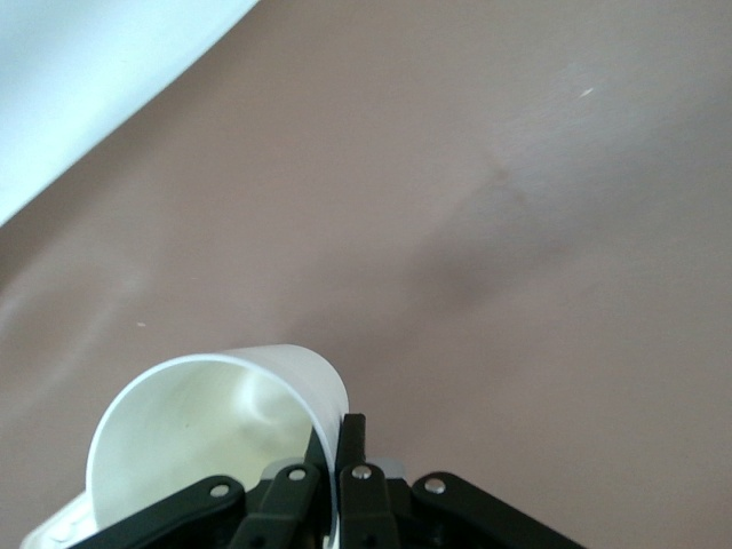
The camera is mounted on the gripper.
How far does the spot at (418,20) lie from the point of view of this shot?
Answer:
312 millimetres
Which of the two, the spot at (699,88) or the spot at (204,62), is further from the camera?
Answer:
the spot at (204,62)
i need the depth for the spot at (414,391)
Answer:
340 millimetres
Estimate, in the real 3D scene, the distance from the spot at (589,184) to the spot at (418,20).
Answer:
167 millimetres
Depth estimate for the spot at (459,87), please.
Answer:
312 millimetres
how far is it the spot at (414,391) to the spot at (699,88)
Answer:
283 millimetres
